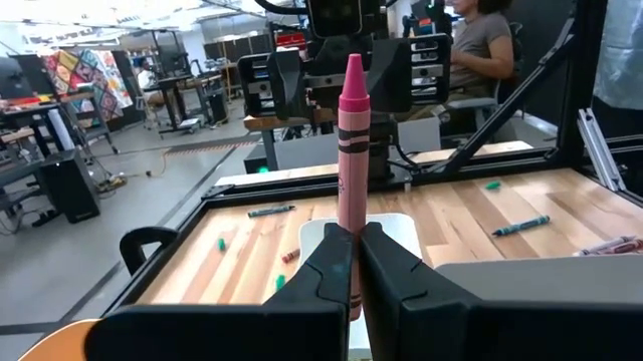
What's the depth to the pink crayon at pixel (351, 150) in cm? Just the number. 9.2
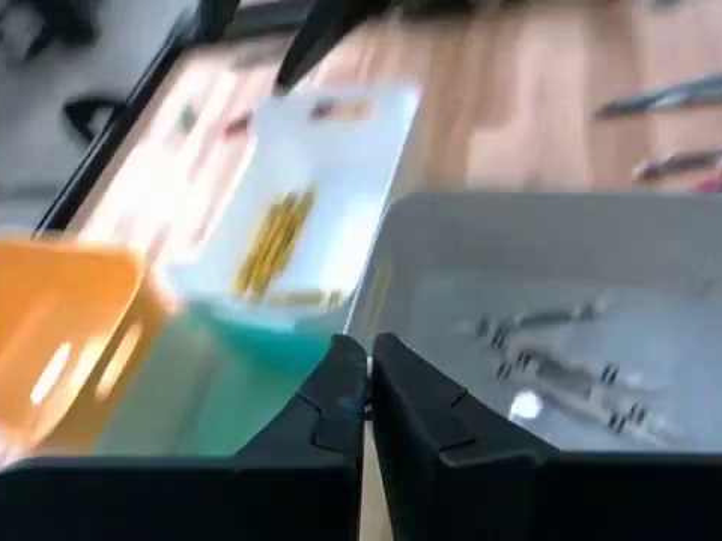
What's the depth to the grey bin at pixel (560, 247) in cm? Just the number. 29.9
